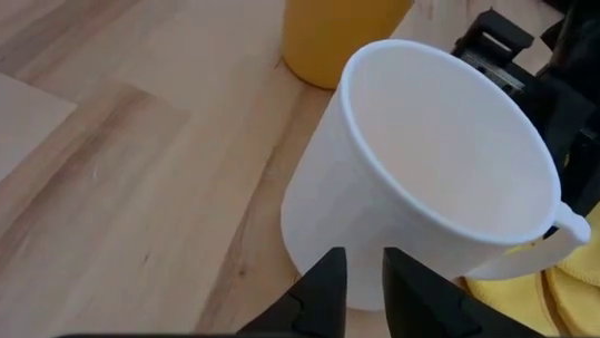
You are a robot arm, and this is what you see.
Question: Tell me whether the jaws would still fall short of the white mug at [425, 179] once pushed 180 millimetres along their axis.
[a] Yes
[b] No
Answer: [b]

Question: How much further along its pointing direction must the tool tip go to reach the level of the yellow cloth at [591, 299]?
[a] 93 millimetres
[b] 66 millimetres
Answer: [a]

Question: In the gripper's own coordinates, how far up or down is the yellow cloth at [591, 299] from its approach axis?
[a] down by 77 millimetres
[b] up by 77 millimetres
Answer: [a]

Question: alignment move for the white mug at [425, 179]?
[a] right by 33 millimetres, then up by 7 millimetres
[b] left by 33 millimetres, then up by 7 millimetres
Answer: [a]

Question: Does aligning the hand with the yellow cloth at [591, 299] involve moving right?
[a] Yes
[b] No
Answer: [a]

